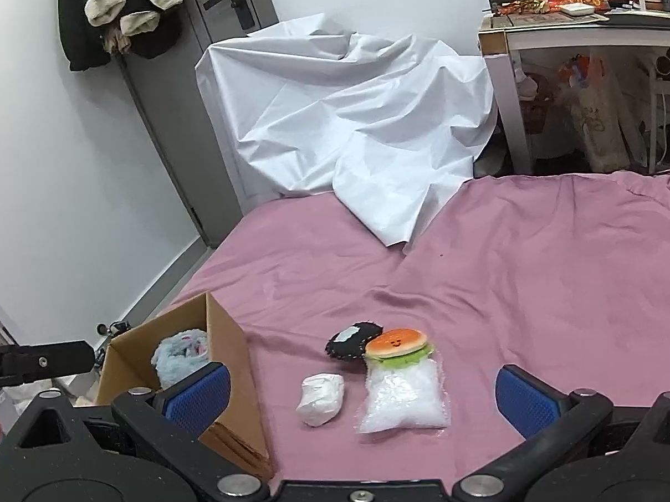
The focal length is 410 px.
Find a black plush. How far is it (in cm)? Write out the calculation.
Pixel: (345, 350)
Edge pixels: (338, 359), (367, 322)
Span in pixels = sqrt((367 - 338)^2 + (359 - 322)^2) = 47 px
Actual span: about 4.7 cm
Depth = focal length * actual span / span in pixels = 410 * 4.7 / 47 = 41.0 cm
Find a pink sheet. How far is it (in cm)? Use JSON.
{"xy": [576, 280], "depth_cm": 39.5}
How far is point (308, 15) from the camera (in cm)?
99.7
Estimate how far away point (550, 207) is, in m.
0.499
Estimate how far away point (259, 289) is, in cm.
57.3
